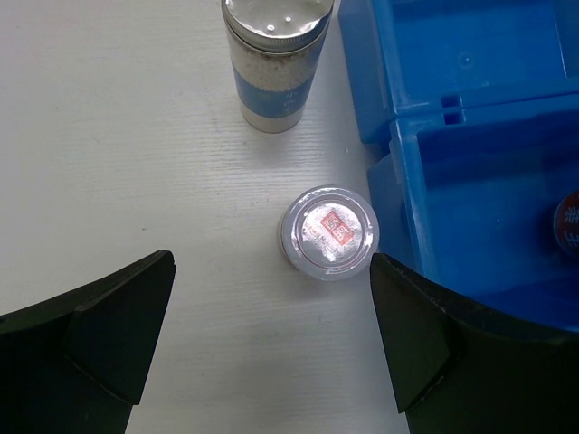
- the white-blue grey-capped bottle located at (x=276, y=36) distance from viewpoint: 17.2 cm.
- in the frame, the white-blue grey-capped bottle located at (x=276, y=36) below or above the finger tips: Above.
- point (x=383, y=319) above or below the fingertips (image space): Below.
